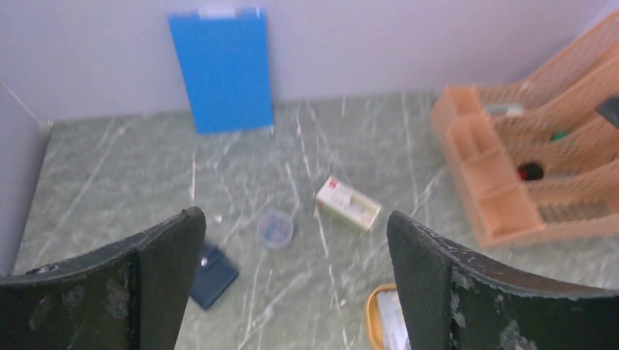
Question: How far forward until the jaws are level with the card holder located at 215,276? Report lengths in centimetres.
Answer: 11.0 centimetres.

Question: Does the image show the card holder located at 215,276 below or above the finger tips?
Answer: In the image, the card holder located at 215,276 is below the finger tips.

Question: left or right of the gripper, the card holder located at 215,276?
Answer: For the card holder located at 215,276, it's left.

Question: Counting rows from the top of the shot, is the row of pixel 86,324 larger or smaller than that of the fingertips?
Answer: The row number is larger for pixel 86,324.

